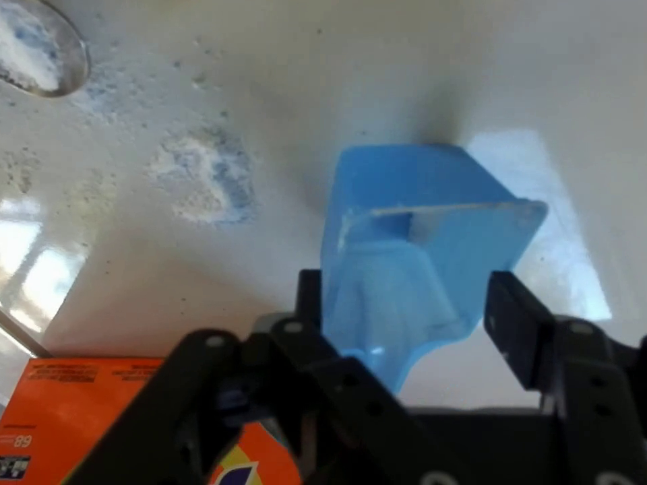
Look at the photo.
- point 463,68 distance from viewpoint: 15.9 cm
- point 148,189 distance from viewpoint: 20.4 cm
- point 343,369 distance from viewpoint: 9.9 cm
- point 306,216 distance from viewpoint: 21.1 cm
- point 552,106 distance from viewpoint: 16.9 cm
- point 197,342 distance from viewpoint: 11.4 cm
